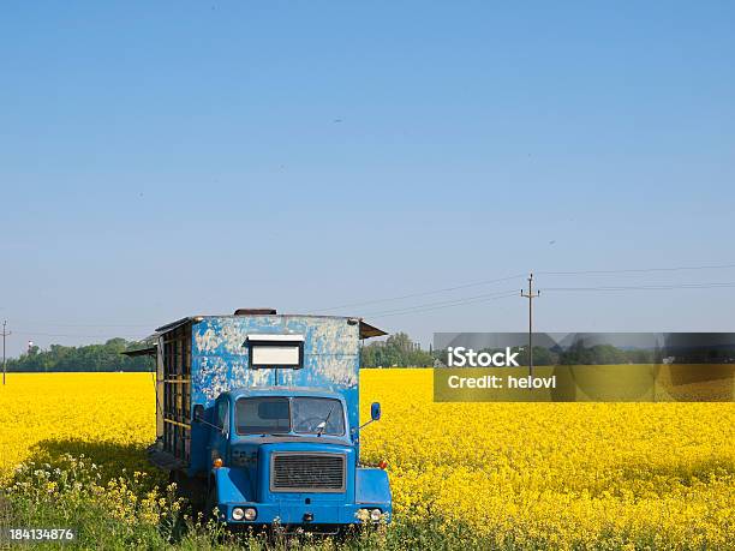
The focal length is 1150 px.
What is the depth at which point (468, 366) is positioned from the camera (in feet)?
184

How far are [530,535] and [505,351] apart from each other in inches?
2013

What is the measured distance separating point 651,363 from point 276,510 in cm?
4851

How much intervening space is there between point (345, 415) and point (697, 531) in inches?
198

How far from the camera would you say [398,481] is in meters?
20.3

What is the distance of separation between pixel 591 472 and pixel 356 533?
1089 centimetres

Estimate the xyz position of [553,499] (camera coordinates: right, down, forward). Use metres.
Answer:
(2.95, 3.57, 18.27)

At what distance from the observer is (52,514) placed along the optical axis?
16.4m

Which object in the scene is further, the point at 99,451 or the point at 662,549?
the point at 99,451

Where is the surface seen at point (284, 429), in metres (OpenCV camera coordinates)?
(-1.17, 2.15, 16.06)

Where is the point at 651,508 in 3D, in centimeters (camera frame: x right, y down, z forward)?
(440, 361, 1780)

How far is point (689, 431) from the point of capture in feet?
117

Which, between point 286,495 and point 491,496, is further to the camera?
point 491,496

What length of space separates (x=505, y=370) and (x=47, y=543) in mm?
54806

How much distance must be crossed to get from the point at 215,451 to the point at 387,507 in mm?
2941

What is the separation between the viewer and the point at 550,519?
15.8 meters

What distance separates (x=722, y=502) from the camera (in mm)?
19453

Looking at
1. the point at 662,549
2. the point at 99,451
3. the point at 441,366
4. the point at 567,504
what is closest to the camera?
the point at 662,549

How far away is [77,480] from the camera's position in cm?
2078

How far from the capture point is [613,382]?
189 feet

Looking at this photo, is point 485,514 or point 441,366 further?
point 441,366

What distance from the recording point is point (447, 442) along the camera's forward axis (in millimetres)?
29203

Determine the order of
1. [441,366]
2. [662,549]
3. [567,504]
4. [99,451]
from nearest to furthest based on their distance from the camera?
[662,549], [567,504], [99,451], [441,366]
